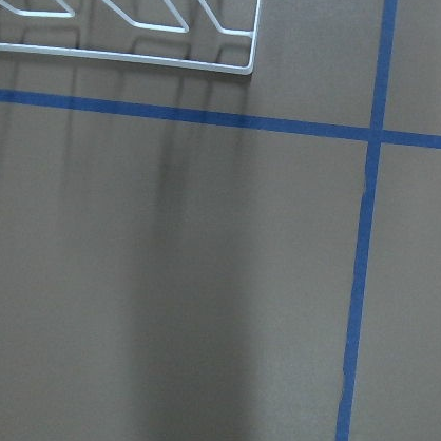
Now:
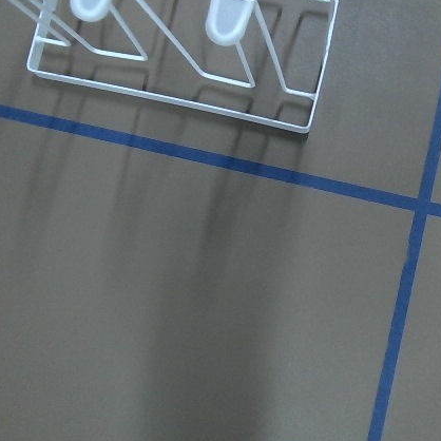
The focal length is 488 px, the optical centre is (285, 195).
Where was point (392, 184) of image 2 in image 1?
[343, 116]
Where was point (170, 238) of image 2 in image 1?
[124, 198]
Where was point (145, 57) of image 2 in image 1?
[72, 13]
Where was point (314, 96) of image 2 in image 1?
[252, 34]
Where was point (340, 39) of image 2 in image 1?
out of view
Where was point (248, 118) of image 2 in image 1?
[185, 65]
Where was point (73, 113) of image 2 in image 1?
[8, 81]
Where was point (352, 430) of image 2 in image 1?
[328, 363]
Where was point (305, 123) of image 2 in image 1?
[246, 64]
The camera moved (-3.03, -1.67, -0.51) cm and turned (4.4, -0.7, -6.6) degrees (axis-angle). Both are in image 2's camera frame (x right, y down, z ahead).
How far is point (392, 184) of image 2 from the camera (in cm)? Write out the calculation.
Match in image 1: (343, 116)
Lens distortion: small
Corrected for the turn = (343, 116) rotated by (-4.4, 0.7, 6.6) degrees = (355, 161)
Shift in x = 355 - 392 = -37 px
Pixels from centre = 355 - 285 = 70 px
Depth = (focal length * move right - pixels from centre * move ahead) / shift = (488 * (-3.03) - 70 * (-0.51)) / (-37) = (-1478.64 - (-35.7)) / (-37) = -1442.94 / (-37) = 39.0 cm
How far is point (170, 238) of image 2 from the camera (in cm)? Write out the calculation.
Match in image 1: (124, 198)
Lens distortion: small
Corrected for the turn = (124, 198) rotated by (-4.4, 0.7, 6.6) degrees = (129, 217)
Shift in x = 129 - 170 = -41 px
Pixels from centre = 129 - 285 = -156 px
Depth = (focal length * move right - pixels from centre * move ahead) / shift = (488 * (-3.03) - (-156) * (-0.51)) / (-41) = (-1478.64 - 79.56) / (-41) = -1558.2 / (-41) = 38.0 cm
